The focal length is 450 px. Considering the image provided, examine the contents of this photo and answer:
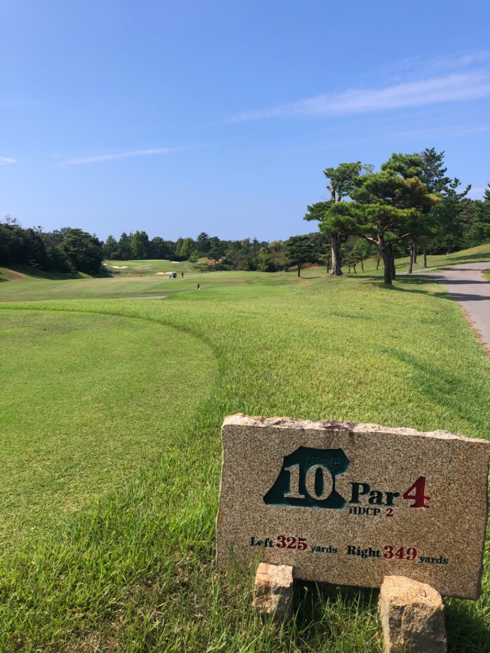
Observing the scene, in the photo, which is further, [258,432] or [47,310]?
[47,310]

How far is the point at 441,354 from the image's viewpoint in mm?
8883

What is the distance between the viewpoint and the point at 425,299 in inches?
771

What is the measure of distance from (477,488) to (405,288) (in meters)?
24.6

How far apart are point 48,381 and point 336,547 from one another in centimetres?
480

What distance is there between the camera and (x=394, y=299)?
1889 cm

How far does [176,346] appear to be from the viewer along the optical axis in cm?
828

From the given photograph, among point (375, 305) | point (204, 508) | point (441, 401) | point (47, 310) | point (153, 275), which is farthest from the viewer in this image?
point (153, 275)

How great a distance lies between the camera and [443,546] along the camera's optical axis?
2.31 metres

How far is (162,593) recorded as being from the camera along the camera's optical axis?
250 centimetres

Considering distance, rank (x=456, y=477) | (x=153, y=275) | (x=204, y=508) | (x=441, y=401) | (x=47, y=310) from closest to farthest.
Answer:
1. (x=456, y=477)
2. (x=204, y=508)
3. (x=441, y=401)
4. (x=47, y=310)
5. (x=153, y=275)

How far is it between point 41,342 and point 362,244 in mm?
30628

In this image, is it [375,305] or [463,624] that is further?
[375,305]

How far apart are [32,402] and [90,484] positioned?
219cm

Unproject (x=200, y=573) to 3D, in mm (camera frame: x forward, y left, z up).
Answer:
(2646, 264, -1465)

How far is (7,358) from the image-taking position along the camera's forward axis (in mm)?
7297

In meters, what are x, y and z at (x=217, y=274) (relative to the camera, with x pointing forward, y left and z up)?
(46.97, 2.94, 5.46)

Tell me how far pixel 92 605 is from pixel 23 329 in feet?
28.3

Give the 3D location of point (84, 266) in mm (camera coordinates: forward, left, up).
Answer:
(60031, 21593, 8051)

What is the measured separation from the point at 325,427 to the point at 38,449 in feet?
9.27

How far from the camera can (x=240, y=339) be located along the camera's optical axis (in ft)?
28.4

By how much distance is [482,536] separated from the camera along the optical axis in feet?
7.54

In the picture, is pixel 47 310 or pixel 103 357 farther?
pixel 47 310
